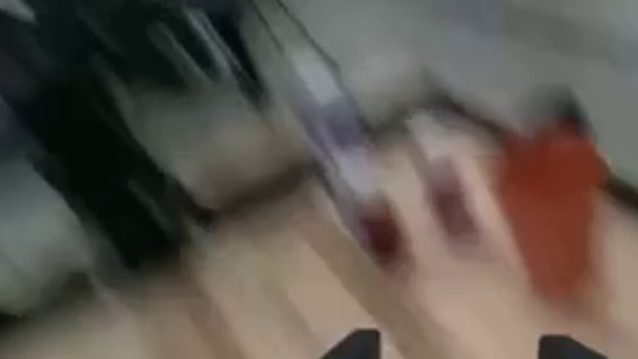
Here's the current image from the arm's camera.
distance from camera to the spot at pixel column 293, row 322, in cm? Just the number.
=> 59.8
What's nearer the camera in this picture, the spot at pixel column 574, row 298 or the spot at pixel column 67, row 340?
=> spot at pixel column 574, row 298
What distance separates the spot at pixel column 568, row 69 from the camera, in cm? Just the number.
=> 265.4
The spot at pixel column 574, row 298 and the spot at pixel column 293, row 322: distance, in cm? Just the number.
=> 22.8
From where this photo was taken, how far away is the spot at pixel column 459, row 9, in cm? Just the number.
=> 351.7
